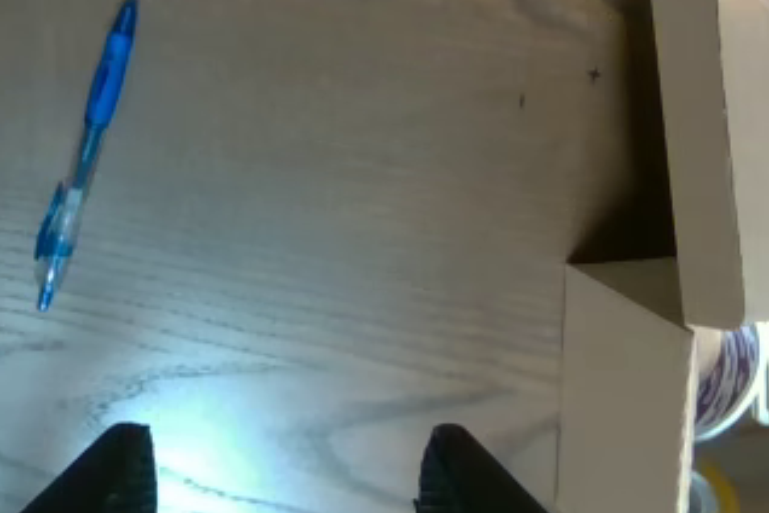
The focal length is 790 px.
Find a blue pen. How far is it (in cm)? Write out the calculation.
Pixel: (64, 218)
Opposite edges: (38, 291), (137, 13)
Span in pixels = √((137 − 38)² + (291 − 13)²) = 295 px
Physical span ≈ 13.3 cm
Depth = focal length × physical span / span in pixels = 790 × 13.3 / 295 = 35.6 cm
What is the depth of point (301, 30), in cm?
35.5
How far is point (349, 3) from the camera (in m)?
0.356
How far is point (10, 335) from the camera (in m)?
0.362
